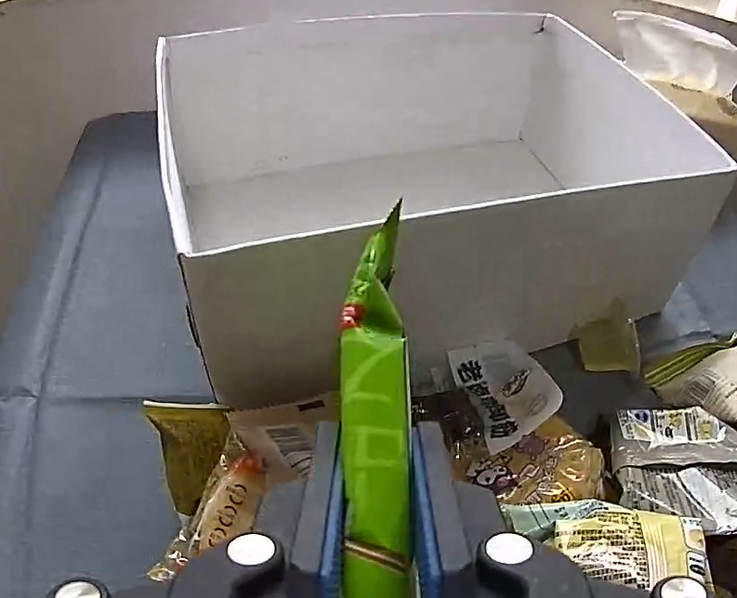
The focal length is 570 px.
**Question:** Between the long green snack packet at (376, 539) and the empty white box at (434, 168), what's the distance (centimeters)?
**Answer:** 36.1

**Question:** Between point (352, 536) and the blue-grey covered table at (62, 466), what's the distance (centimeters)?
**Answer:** 22.0

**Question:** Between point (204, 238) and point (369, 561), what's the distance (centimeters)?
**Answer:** 29.9

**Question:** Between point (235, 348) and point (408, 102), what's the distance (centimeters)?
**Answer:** 25.2

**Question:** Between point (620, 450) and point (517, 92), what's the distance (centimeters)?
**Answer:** 29.9

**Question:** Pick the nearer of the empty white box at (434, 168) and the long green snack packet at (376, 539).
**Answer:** long green snack packet

